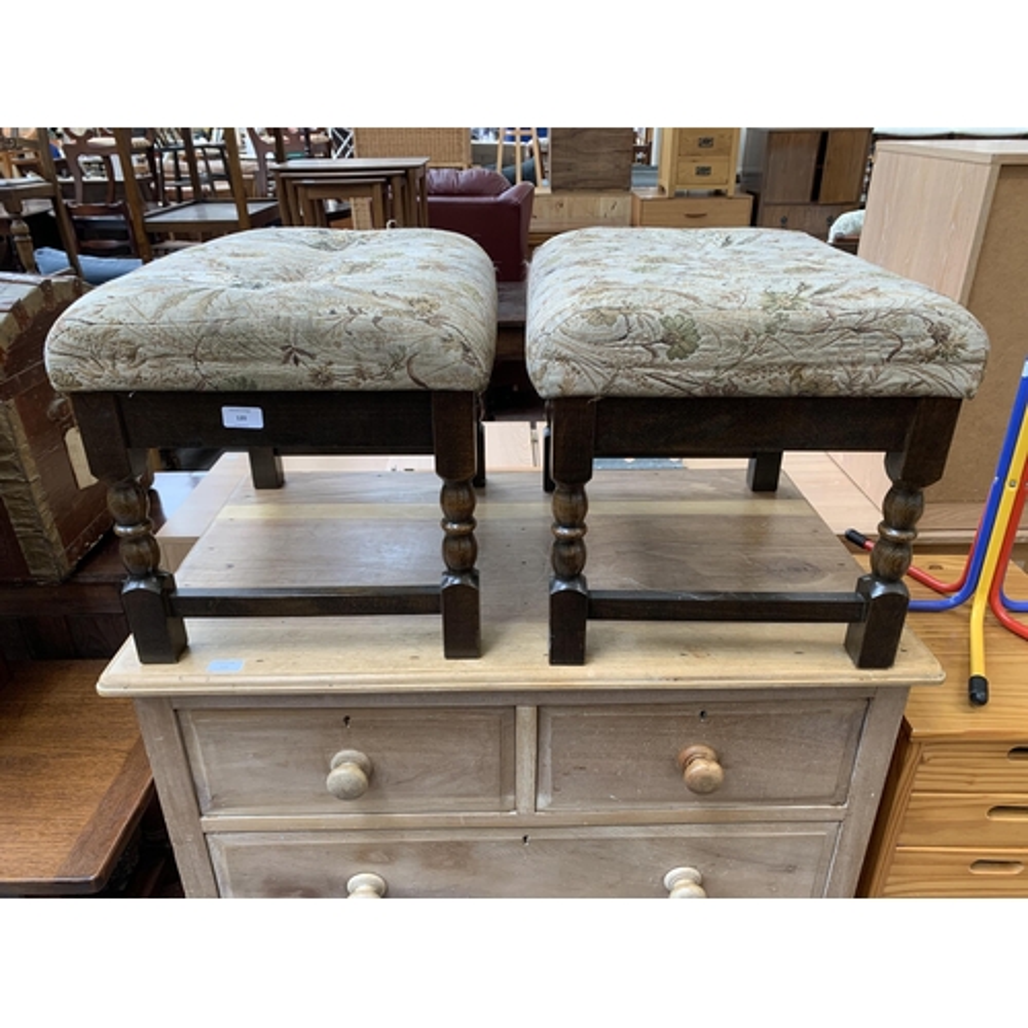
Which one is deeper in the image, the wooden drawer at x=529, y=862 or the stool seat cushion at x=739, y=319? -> wooden drawer
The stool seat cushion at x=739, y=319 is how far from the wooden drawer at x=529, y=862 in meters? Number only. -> 0.70
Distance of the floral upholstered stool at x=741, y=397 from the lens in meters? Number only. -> 1.21
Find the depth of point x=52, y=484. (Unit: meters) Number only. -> 1.70
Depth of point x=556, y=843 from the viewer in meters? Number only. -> 1.43
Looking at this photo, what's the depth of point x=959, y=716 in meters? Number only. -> 1.43
